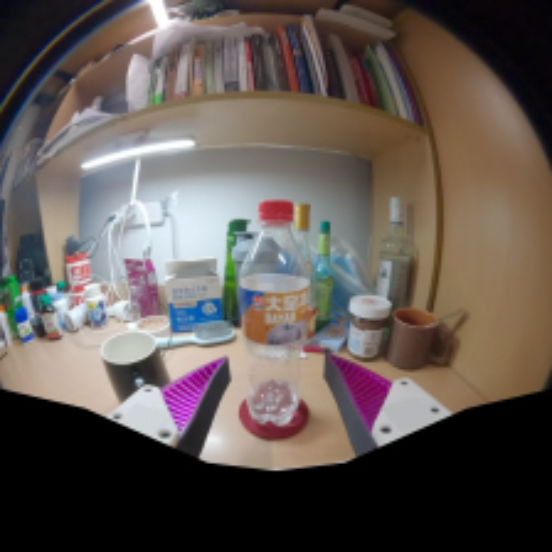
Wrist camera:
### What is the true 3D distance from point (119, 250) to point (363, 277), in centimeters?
About 80.2 centimeters

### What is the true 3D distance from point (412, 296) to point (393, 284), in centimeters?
About 7.0 centimeters

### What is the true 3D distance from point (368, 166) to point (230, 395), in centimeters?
About 80.5 centimeters

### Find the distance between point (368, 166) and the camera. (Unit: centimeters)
About 66.6 centimeters

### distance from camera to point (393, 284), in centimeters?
About 41.5 centimeters

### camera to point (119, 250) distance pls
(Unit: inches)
About 24.9 inches

